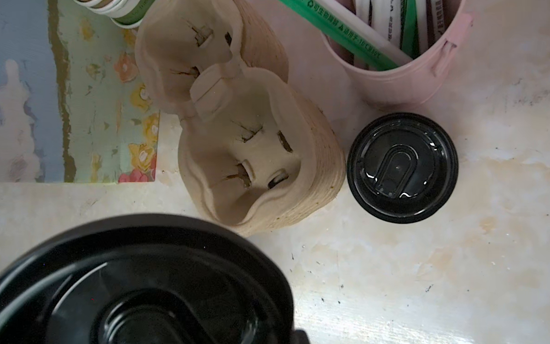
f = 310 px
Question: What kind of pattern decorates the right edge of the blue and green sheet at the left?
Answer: Floral

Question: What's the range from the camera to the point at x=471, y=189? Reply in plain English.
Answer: The distance between the lens and the point at x=471, y=189 is 271 mm.

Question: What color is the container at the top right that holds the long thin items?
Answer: Pink

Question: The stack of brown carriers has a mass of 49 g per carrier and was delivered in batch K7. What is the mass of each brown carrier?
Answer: 49 g

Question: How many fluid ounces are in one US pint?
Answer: There are 16 US fluid ounces in one US pint.

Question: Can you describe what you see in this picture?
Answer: A stack of brown molded cup carriers sits on a pale mottled surface with round black lids nearby, a pink container of green and white sticks, and part of a colorful printed sheet.

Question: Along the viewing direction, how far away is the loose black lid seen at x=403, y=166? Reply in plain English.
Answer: The camera sees the loose black lid seen at x=403, y=166 at a depth of 276 mm.

